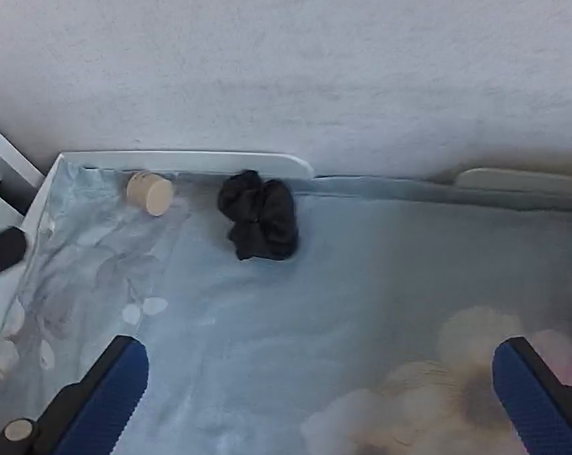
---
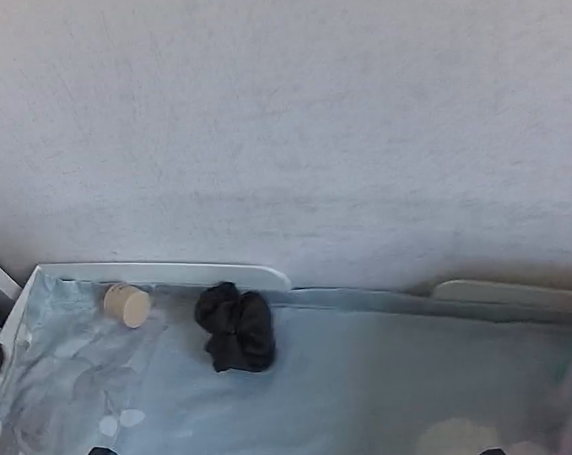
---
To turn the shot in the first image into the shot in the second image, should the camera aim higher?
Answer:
Yes.
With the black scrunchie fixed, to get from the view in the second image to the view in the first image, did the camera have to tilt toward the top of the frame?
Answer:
No.
